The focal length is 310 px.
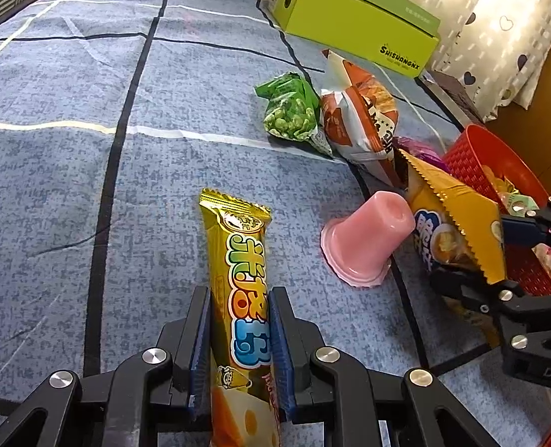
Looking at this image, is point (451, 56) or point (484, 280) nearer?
point (484, 280)

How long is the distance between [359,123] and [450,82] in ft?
2.400

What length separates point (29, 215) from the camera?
113 mm

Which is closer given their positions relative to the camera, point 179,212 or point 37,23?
point 179,212

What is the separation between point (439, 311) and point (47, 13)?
1.638ft

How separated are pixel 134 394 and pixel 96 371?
4.8 cm

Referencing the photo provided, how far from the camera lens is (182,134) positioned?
17.9 cm

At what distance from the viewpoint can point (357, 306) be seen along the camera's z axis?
15.3 cm

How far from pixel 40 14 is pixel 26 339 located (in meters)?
0.391

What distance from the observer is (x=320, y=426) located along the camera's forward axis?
0.110 metres

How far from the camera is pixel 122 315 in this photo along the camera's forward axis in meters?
0.109

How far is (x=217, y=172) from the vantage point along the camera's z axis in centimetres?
17.1

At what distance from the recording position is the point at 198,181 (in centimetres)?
16.3

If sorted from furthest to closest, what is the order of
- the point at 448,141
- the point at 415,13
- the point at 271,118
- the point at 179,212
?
the point at 415,13 → the point at 448,141 → the point at 271,118 → the point at 179,212

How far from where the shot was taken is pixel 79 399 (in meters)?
0.056

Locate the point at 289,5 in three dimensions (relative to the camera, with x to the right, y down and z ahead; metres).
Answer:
(0.030, -0.320, 0.375)

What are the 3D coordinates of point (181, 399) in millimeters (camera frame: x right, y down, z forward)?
(-22, 45, 67)

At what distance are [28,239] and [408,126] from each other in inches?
13.97

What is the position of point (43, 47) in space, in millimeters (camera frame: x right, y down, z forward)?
(-209, -166, 191)

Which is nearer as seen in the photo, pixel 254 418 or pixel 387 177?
pixel 254 418

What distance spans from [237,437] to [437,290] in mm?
126

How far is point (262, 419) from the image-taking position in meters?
0.091

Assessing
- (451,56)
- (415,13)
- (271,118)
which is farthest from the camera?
(451,56)
